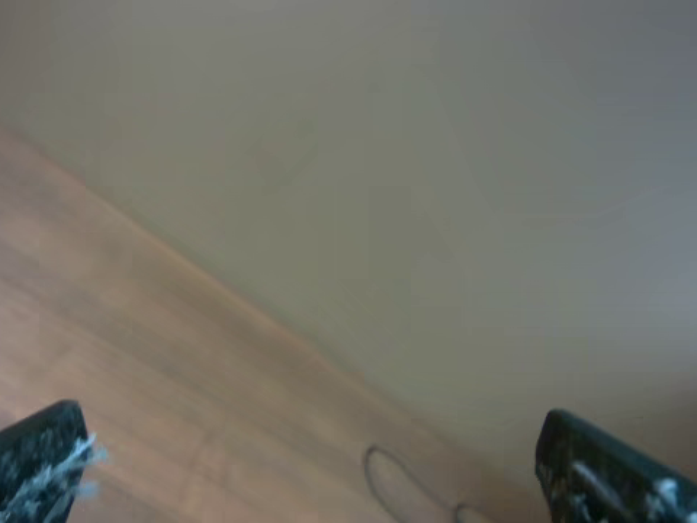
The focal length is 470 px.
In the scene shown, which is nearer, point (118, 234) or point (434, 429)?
point (118, 234)

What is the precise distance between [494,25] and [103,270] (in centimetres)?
56.8

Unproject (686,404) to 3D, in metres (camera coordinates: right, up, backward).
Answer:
(0.580, -0.247, -0.841)

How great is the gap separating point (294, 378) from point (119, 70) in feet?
1.572

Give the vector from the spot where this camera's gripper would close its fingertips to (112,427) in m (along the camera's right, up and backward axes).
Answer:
(-0.206, -0.116, -0.314)

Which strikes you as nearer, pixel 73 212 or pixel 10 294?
pixel 10 294

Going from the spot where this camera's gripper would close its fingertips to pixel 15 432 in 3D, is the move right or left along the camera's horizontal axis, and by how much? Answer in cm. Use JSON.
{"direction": "left", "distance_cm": 4.7}

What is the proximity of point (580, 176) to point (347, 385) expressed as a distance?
1.497 ft

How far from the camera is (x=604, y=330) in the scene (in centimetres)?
77.8

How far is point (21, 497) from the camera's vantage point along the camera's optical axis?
7.4cm

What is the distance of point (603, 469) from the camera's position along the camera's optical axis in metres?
0.078

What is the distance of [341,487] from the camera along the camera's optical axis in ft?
1.831

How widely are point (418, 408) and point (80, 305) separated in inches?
22.84

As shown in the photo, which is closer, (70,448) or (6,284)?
(70,448)

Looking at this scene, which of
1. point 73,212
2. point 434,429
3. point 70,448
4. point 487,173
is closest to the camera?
point 70,448

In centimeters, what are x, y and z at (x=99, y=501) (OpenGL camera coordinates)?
(-19.6, -18.9, -35.5)

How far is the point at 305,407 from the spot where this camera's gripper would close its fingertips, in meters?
0.559

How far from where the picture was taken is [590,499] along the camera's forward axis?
0.271 ft

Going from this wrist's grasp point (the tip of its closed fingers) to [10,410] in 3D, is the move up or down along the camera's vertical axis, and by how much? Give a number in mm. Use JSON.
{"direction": "down", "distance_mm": 85}

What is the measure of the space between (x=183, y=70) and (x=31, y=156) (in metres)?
0.243

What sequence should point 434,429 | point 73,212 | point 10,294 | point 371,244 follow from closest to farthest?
point 10,294, point 73,212, point 371,244, point 434,429

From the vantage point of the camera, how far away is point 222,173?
0.666 metres

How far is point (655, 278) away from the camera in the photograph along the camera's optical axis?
29.23 inches

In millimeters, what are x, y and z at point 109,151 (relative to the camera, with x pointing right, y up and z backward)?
(-341, 157, -650)

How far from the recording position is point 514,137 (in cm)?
65.2

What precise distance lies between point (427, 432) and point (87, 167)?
68.0cm

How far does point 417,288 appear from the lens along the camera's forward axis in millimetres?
746
